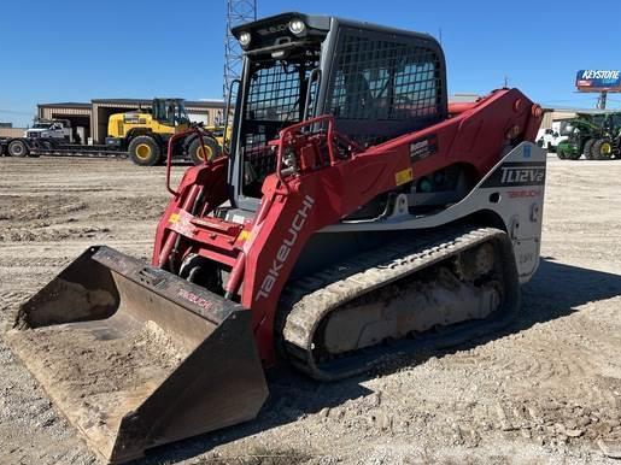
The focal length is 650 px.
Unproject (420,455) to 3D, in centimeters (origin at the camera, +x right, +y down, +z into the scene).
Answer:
(56, 115, 338)

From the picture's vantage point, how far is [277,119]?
5.22 metres

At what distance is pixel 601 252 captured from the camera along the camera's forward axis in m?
8.98

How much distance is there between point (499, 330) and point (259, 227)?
2.38 metres

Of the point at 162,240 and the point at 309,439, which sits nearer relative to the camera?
the point at 309,439

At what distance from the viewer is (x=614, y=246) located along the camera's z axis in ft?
31.0

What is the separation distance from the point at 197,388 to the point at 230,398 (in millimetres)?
246

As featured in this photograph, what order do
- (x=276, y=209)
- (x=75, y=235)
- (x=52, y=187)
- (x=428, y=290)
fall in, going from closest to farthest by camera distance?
(x=276, y=209) < (x=428, y=290) < (x=75, y=235) < (x=52, y=187)

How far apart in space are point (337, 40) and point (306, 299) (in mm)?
1809

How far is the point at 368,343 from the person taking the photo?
4.49 meters

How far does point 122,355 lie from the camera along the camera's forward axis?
165 inches

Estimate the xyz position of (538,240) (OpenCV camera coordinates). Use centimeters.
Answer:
(202, 7, 585)

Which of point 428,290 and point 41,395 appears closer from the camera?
point 41,395

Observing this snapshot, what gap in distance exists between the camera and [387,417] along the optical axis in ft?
12.4

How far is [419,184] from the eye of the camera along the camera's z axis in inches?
204

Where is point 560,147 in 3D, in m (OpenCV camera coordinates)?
(10.99, -3.76, 29.05)

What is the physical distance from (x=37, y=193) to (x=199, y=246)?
35.9 feet

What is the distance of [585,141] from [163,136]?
17.9 metres

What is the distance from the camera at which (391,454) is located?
339cm

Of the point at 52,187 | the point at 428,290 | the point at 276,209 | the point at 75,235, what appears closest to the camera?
the point at 276,209

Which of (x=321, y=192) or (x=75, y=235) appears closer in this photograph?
(x=321, y=192)

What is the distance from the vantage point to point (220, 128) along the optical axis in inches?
1047

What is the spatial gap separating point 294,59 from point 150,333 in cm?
234
